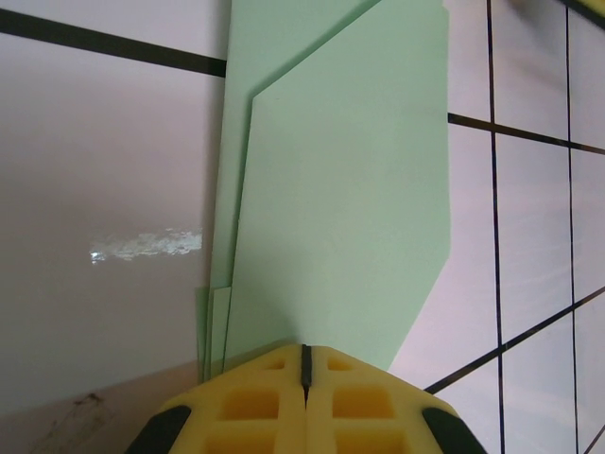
> Which way is the folded mint-green paper at (340,218) from the fingertips, left or right, and how far? Answer in cm.
1.0cm to the right.
> How much more must the gripper move forward for its fingers to be level with the folded mint-green paper at (340,218)? Answer in cm.
About 2.7cm.
> Tell me whether the hand should shift up or down, as the wrist camera sees it, to point at the folded mint-green paper at (340,218).
Up.
